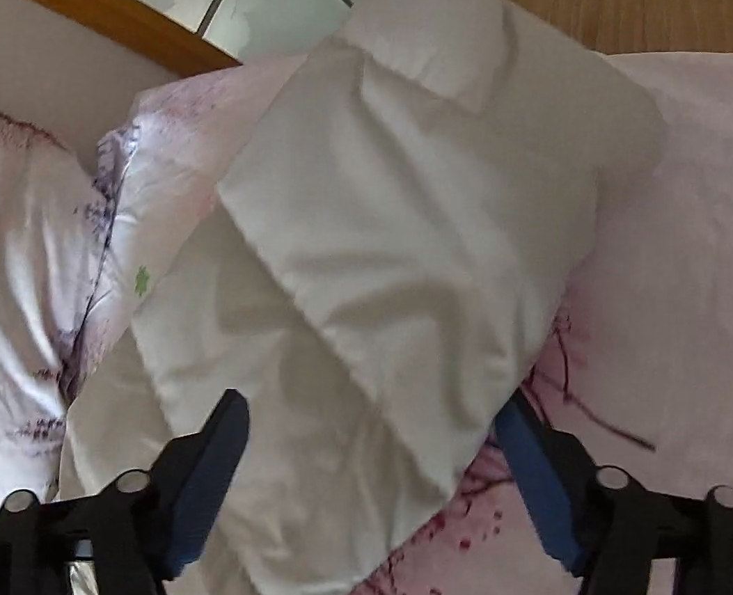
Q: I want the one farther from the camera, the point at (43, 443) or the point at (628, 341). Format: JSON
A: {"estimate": "point at (43, 443)"}
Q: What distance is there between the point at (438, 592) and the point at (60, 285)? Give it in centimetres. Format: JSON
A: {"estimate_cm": 33.8}
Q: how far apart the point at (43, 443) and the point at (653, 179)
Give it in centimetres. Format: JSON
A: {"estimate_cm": 45.5}
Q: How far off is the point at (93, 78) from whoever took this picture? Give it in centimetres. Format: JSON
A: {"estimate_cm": 35.6}
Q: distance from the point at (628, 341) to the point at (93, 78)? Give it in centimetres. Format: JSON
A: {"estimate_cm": 52.4}
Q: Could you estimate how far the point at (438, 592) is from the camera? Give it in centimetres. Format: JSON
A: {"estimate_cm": 11.8}
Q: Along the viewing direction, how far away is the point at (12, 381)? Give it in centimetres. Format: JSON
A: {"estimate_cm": 25.5}
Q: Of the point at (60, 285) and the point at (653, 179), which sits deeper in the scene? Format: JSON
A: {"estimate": "point at (60, 285)"}
